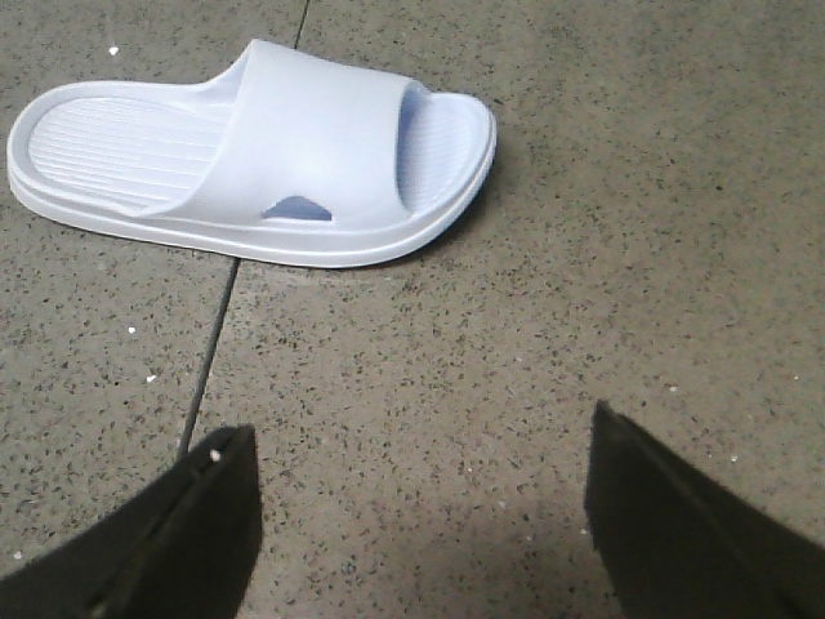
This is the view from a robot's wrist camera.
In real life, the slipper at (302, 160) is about 230 mm long.
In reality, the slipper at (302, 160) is 100 mm wide.
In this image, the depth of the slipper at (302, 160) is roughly 279 mm.
